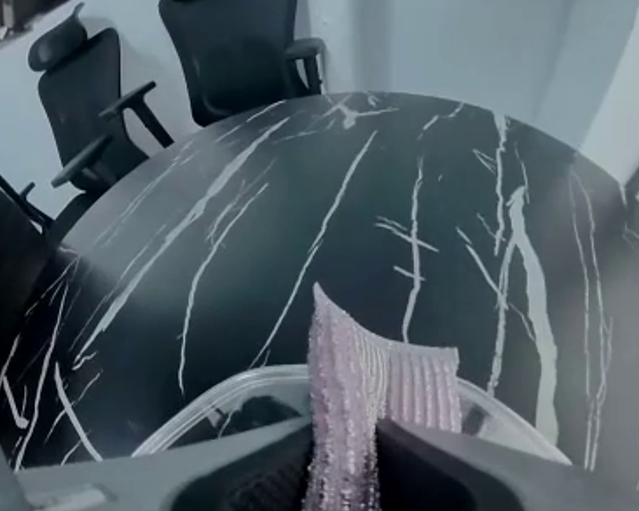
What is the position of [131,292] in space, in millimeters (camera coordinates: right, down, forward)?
(-169, 29, 214)

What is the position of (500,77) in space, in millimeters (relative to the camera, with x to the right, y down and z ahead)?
(300, -324, 355)

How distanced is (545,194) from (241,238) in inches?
11.64

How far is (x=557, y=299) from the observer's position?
0.141m

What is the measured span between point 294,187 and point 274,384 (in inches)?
7.23

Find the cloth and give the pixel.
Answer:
(348, 414)

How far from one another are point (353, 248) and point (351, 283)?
0.031 meters

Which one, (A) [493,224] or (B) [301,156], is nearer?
(A) [493,224]

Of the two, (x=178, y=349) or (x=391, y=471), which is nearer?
(x=391, y=471)

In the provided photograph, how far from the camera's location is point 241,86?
0.948 metres

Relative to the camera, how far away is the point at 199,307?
7.47 inches

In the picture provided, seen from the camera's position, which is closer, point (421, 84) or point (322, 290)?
point (322, 290)

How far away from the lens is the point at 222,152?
1.110ft

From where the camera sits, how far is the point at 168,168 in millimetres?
344

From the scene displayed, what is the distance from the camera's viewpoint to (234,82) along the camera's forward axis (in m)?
0.938

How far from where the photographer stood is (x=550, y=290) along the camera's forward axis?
0.479ft

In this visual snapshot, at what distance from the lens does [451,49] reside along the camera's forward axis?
45.5cm

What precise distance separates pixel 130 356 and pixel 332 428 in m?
0.175
